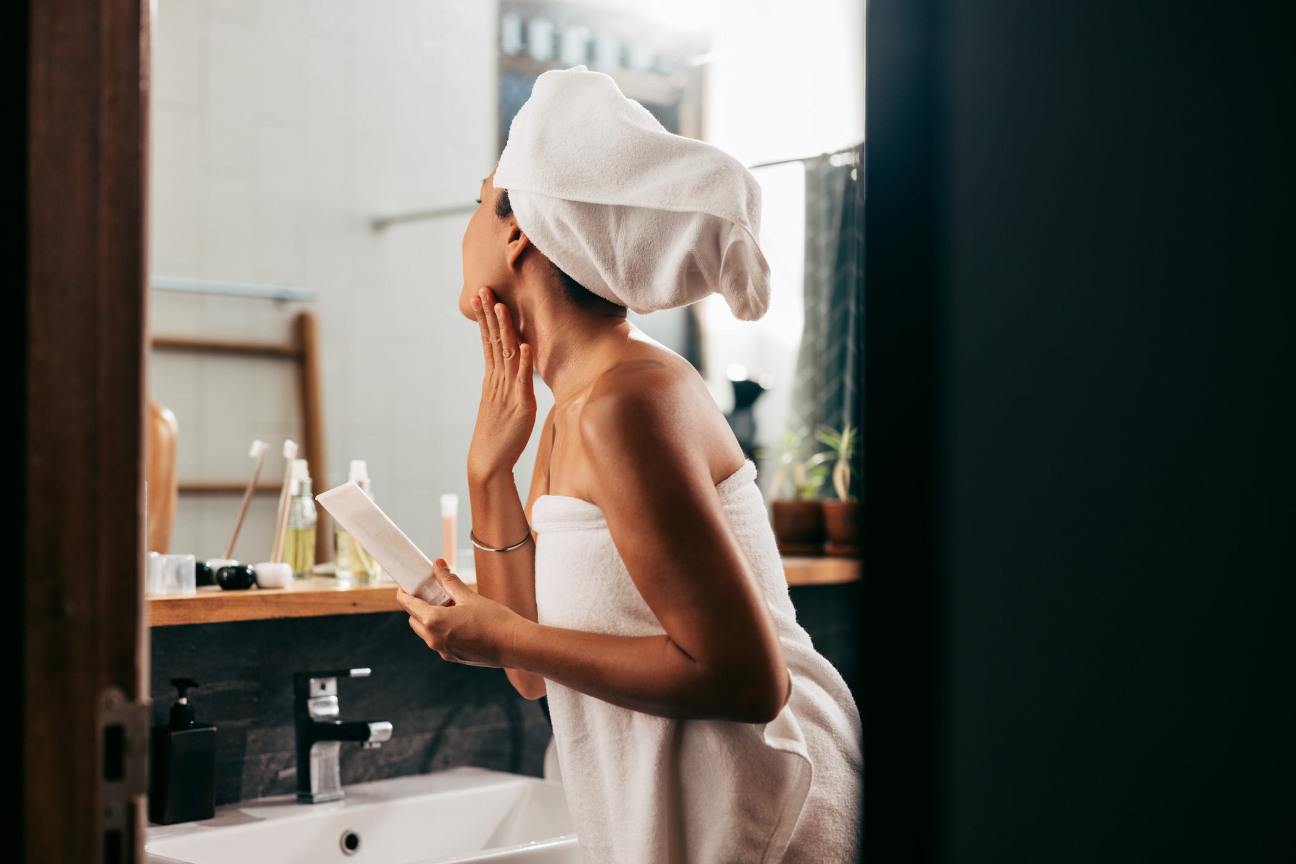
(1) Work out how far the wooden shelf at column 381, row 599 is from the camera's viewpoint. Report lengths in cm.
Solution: 212 cm
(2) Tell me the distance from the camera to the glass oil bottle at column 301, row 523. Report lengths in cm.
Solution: 225 cm
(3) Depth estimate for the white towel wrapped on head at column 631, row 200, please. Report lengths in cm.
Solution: 153 cm
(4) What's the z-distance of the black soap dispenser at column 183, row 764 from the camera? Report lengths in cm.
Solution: 200 cm
